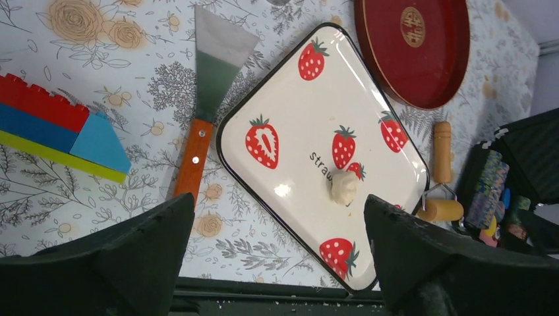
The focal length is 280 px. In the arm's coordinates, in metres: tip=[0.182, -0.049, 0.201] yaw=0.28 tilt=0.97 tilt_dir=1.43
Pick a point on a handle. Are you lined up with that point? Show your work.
Handle: pixel (191, 170)
Spot straight below the gripper: (194, 175)
Gap right in the picture ≈ -0.003 m
Gap up in the picture ≈ 0.004 m
Picture right, in the arm's axes = (cos(yaw), sin(yaw)) = (cos(0.28), sin(0.28)) = (0.961, 0.276)
Picture up, in the arm's axes = (-sin(yaw), cos(yaw)) = (-0.276, 0.961)
Move = gap right × picture right + gap up × picture up = -0.003 × (0.961, 0.276) + 0.004 × (-0.276, 0.961) = (-0.004, 0.003) m
New position = tip + move = (0.182, -0.049) + (-0.004, 0.003) = (0.178, -0.046) m
Length of the move = √((-0.004)² + 0.003²) = 0.005 m
Lined up (within 0.02 m)? 0.005 < 0.02, so yes
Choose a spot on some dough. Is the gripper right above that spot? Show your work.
Dough: pixel (344, 180)
Spot straight below the gripper: (194, 175)
Gap right in the picture ≈ 0.202 m
Gap up in the picture ≈ -0.013 m
Picture right, in the arm's axes = (cos(yaw), sin(yaw)) = (cos(0.28), sin(0.28)) = (0.961, 0.276)
Picture up, in the arm's axes = (-sin(yaw), cos(yaw)) = (-0.276, 0.961)
Move = gap right × picture right + gap up × picture up = 0.202 × (0.961, 0.276) + (-0.013) × (-0.276, 0.961) = (0.198, 0.043) m
New position = tip + move = (0.182, -0.049) + (0.198, 0.043) = (0.380, -0.006) m
Length of the move = √(0.198² + 0.043²) = 0.203 m
Lined up (within 0.02 m)? 0.203 ≥ 0.02, so no
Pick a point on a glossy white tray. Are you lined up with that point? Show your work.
Glossy white tray: pixel (317, 98)
Spot straight below the gripper: (194, 175)
Gap right in the picture ≈ 0.174 m
Gap up in the picture ≈ 0.102 m
Picture right, in the arm's axes = (cos(yaw), sin(yaw)) = (cos(0.28), sin(0.28)) = (0.961, 0.276)
Picture up, in the arm's axes = (-sin(yaw), cos(yaw)) = (-0.276, 0.961)
Move = gap right × picture right + gap up × picture up = 0.174 × (0.961, 0.276) + 0.102 × (-0.276, 0.961) = (0.139, 0.146) m
New position = tip + move = (0.182, -0.049) + (0.139, 0.146) = (0.321, 0.097) m
Length of the move = √(0.139² + 0.146²) = 0.202 m
Lined up (within 0.02 m)? 0.202 ≥ 0.02, so no
